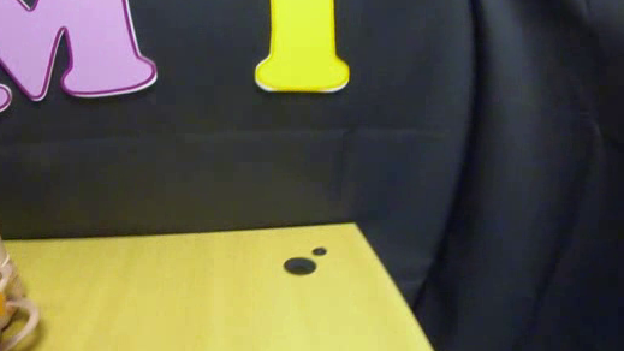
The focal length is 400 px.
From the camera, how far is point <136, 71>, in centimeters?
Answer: 51.5
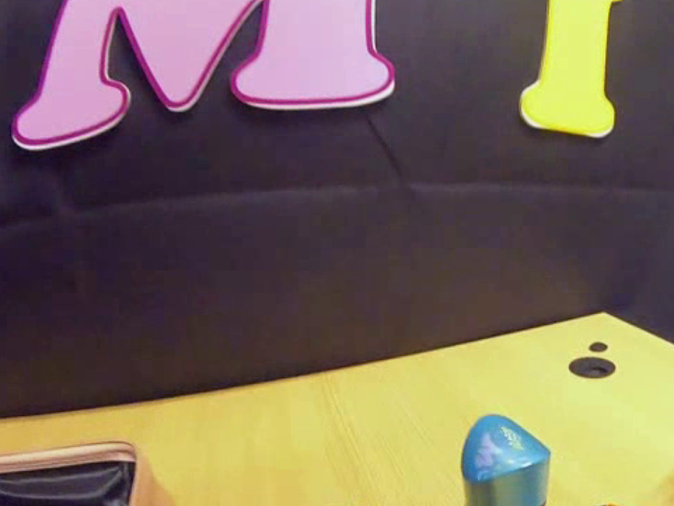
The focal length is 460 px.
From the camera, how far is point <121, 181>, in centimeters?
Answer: 37.9
